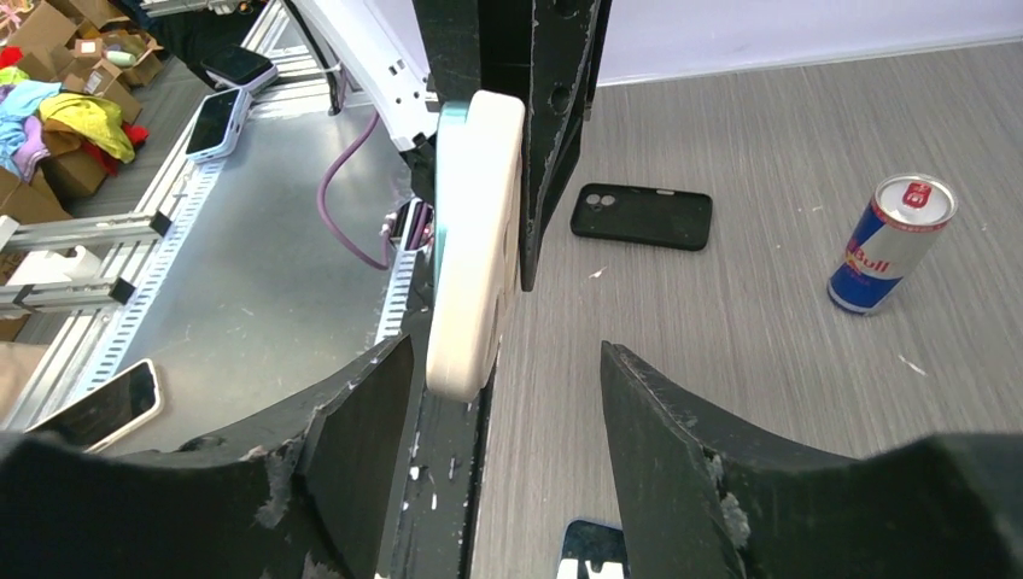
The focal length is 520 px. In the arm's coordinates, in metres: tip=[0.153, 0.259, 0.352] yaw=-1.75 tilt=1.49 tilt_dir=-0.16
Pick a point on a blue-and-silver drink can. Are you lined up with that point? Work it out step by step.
Blue-and-silver drink can: at (890, 241)
Going straight down, the gripper lands at: (503, 350)
Offset right in the image ≈ 0.257 m
Offset up in the image ≈ 0.187 m
Image right, in the arm's axes = (cos(yaw), sin(yaw)) = (cos(-1.75), sin(-1.75)) = (-0.178, -0.984)
Image up, in the arm's axes = (-sin(yaw), cos(yaw)) = (0.984, -0.178)
Move = offset right × image right + offset up × image up = 0.257 × (-0.178, -0.984) + 0.187 × (0.984, -0.178) = (0.138, -0.286) m
Goal = tip + move = (0.153, 0.259) + (0.138, -0.286) = (0.291, -0.027) m
Distance to move = √(0.138² + (-0.286)²) = 0.318 m
Lined up (within 0.02 m)? 0.318 ≥ 0.02, so no
